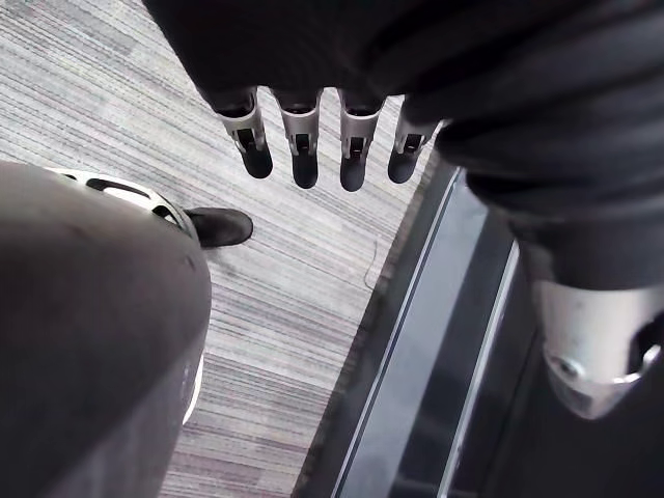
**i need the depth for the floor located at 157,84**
54.1 centimeters

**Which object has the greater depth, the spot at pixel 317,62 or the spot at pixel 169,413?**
The spot at pixel 169,413

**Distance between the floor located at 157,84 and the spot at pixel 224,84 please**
59.3 centimeters

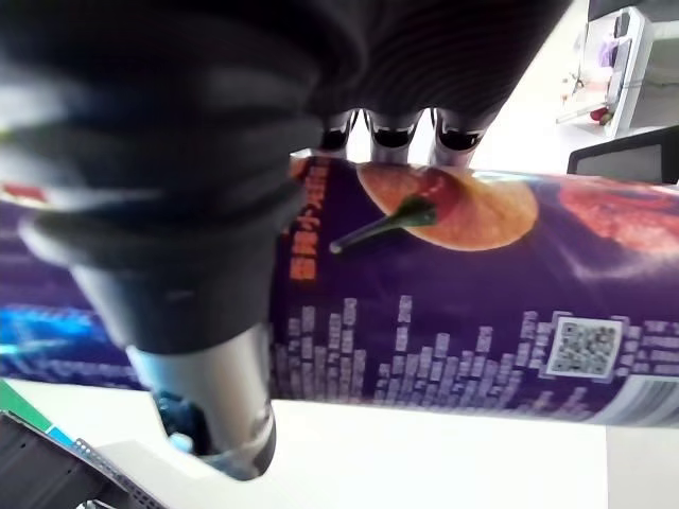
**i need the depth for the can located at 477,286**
7.6 centimeters

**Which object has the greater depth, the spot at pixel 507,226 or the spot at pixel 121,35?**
The spot at pixel 507,226

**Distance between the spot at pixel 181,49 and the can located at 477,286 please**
7.2 centimeters

